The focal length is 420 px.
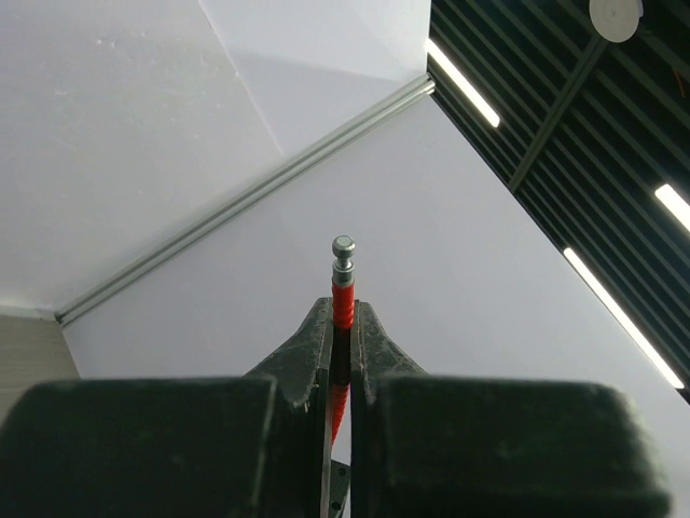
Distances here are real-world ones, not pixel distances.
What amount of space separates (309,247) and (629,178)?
2.181 m

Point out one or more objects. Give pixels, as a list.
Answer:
- red ribbed cable (343, 309)

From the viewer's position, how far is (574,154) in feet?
8.354

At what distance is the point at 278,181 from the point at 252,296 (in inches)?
9.95

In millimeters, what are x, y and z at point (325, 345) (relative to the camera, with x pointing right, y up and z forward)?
(-5, -20, 100)

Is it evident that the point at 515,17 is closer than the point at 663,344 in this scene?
Yes

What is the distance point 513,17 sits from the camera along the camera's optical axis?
2266 mm

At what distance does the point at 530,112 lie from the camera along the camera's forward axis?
2.645 meters

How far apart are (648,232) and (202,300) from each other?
252.4cm

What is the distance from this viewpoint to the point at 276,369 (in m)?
0.084

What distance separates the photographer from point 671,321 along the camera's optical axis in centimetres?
263.6

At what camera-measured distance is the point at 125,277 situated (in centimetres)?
90.0

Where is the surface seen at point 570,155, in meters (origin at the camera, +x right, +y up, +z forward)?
(1.385, 0.643, 2.572)

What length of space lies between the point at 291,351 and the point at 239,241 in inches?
33.34

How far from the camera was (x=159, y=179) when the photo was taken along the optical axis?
0.730 metres

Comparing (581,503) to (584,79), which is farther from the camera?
(584,79)

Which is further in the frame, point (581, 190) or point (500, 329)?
point (581, 190)

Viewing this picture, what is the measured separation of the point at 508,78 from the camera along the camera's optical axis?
8.678ft
